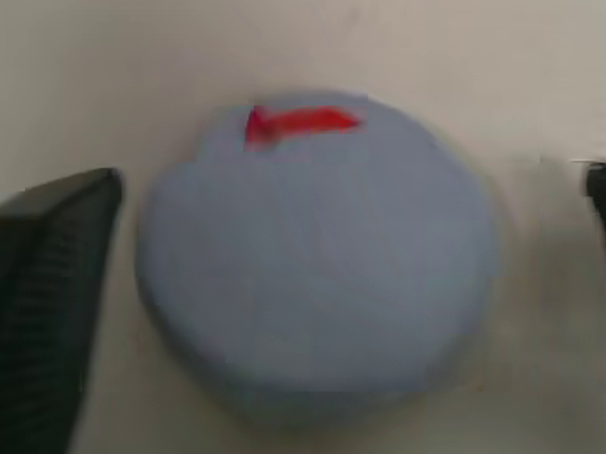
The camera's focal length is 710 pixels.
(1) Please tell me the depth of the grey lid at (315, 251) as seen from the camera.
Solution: 9.0 cm
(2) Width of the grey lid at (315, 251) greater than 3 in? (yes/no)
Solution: No
